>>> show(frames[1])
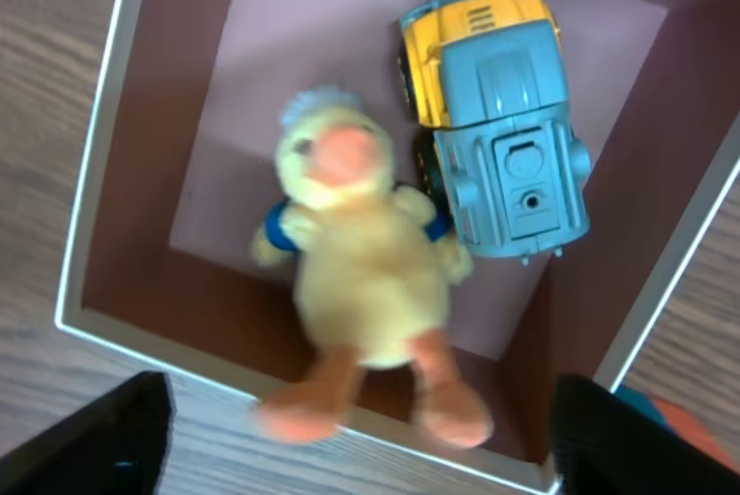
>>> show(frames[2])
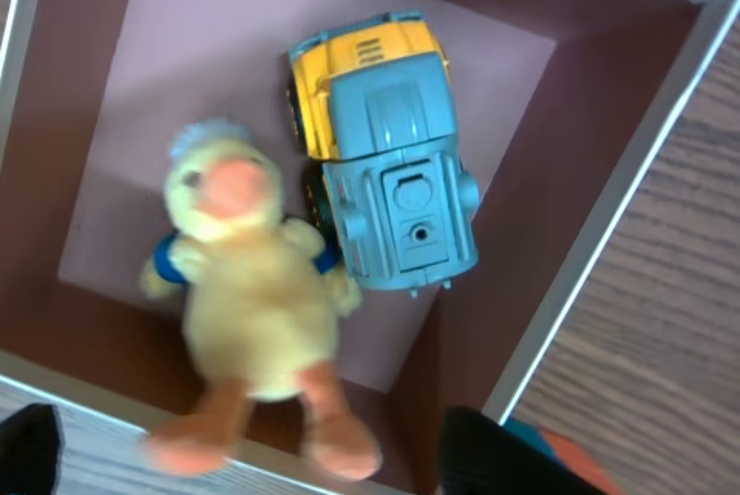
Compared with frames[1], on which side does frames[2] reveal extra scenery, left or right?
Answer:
right
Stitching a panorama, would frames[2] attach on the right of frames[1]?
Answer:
yes
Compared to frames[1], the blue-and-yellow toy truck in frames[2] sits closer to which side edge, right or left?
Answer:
left
